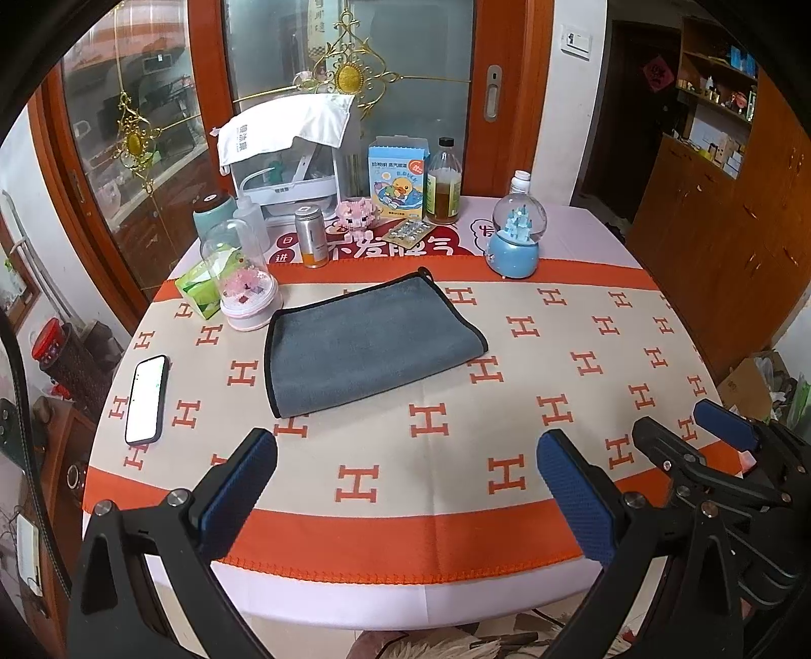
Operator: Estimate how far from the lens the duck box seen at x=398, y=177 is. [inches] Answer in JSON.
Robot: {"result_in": 24.0}
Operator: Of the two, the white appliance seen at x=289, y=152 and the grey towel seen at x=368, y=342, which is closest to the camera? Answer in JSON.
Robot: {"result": "grey towel"}
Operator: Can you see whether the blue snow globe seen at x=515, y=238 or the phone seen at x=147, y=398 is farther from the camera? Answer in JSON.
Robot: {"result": "blue snow globe"}
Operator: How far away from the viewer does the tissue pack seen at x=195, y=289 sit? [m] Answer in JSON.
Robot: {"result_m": 0.446}
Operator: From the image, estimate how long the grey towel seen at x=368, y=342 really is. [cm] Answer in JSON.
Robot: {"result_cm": 29.8}
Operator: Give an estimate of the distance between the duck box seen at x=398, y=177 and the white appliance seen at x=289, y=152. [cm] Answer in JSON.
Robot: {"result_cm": 24.9}
